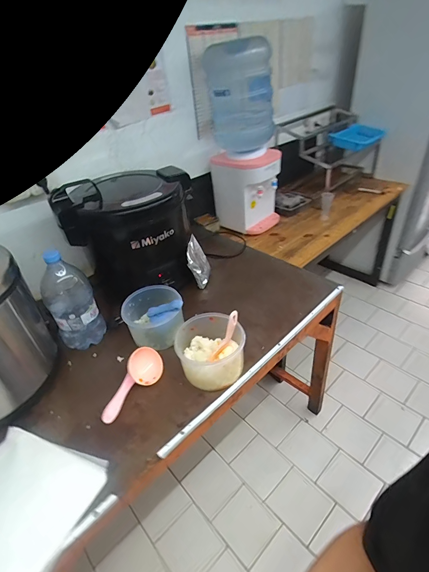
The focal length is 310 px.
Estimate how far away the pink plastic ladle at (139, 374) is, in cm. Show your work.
Edge pixels: (147, 347), (109, 424)
Physical size ≈ 22.0 cm
Apparent size = √((147 − 109)² + (424 − 347)²) = 86 px
Distance from the camera = focal length × physical size / apparent size = 310 × 22.0 / 86 = 79.3 cm
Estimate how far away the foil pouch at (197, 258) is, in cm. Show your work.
Edge pixels: (191, 234), (202, 289)
Physical size ≈ 20.5 cm
Apparent size = √((202 − 191)² + (289 − 234)²) = 56 px
Distance from the camera = focal length × physical size / apparent size = 310 × 20.5 / 56 = 113.5 cm
